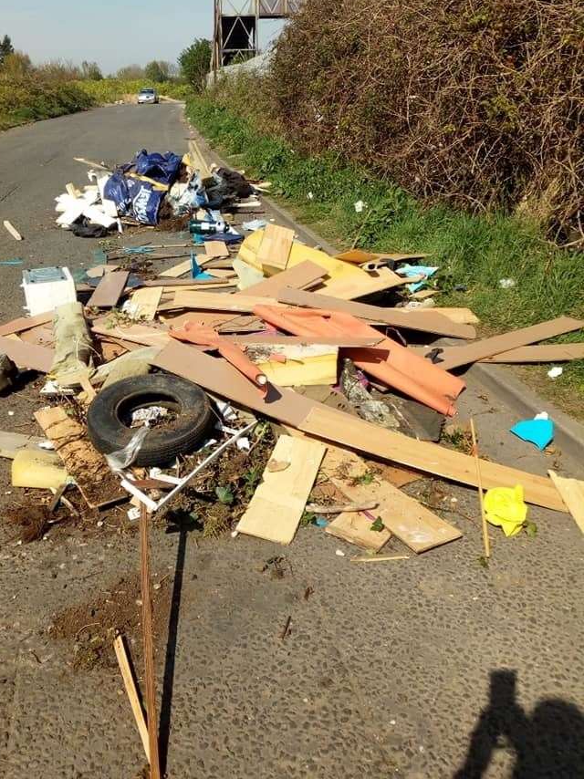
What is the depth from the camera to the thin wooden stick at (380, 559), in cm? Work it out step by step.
Edges: (350, 561), (409, 557)
Actual size across the view: about 28.2 cm
Size in pixels = sqrt((409 - 350)^2 + (561 - 557)^2) = 59 px
Focal length: about 590 px
Distance = focal length * actual size / size in pixels = 590 * 28.2 / 59 = 282.0 cm
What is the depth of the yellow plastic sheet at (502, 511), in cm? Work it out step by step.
Edges: (507, 487), (507, 536)
Actual size across the view: about 25.8 cm
Size in pixels = 536 - 487 = 49 px
Distance = focal length * actual size / size in pixels = 590 * 25.8 / 49 = 310.7 cm
